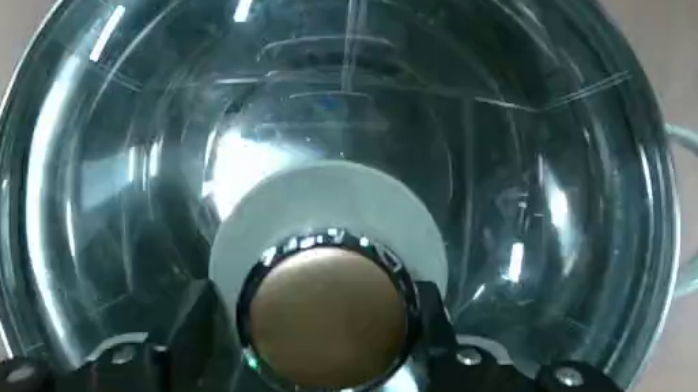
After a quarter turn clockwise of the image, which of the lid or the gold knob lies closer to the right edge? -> the lid
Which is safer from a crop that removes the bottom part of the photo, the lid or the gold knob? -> the lid
